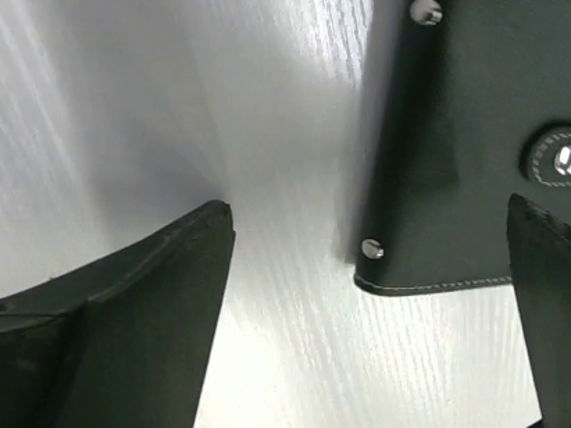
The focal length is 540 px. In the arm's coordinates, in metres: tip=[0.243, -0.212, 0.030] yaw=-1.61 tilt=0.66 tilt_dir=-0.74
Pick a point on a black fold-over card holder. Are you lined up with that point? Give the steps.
Black fold-over card holder: pixel (495, 128)
Spot straight below the gripper: (340, 186)
Offset right in the image: about 0.041 m
Offset up in the image: about 0.019 m
Image right, in the arm's axes = (cos(yaw), sin(yaw)) = (cos(-1.61), sin(-1.61)) = (-0.039, -0.999)
Image up, in the arm's axes = (-sin(yaw), cos(yaw)) = (0.999, -0.039)
Move = offset right * image right + offset up * image up = 0.041 * (-0.039, -0.999) + 0.019 * (0.999, -0.039) = (0.017, -0.042) m
Goal = tip + move = (0.243, -0.212) + (0.017, -0.042) = (0.260, -0.254) m
Length of the move = sqrt(0.017^2 + (-0.042)^2) = 0.045 m
Lined up (within 0.02 m)? 0.045 >= 0.02, so no
